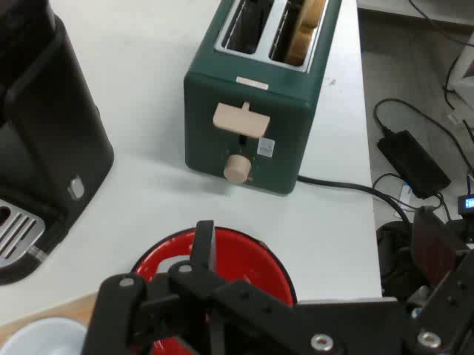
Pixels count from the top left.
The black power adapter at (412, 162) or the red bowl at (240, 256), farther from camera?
the black power adapter
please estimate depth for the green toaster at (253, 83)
41.1 cm
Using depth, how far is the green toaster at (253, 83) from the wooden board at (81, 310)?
27.4 cm
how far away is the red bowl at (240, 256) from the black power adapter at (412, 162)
93.5 cm
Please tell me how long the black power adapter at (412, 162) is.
22.9 cm
